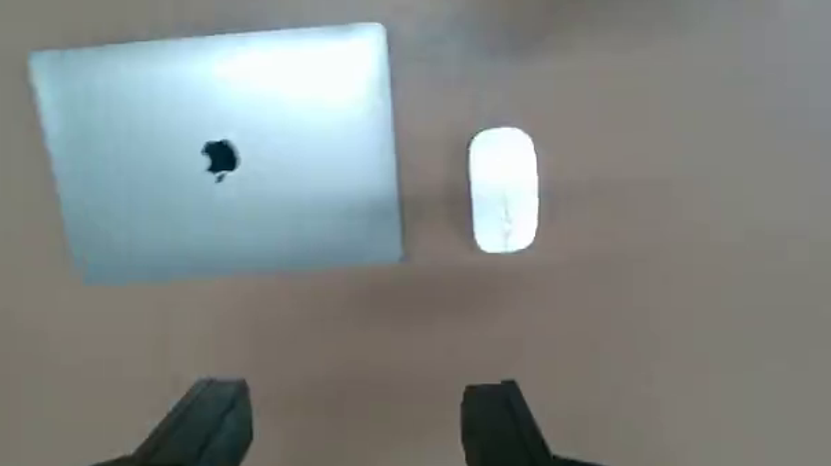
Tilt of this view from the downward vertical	13 degrees
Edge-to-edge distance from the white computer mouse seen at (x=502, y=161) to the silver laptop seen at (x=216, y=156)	63 millimetres
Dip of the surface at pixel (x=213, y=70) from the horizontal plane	1 degree
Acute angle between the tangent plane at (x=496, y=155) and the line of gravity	84 degrees
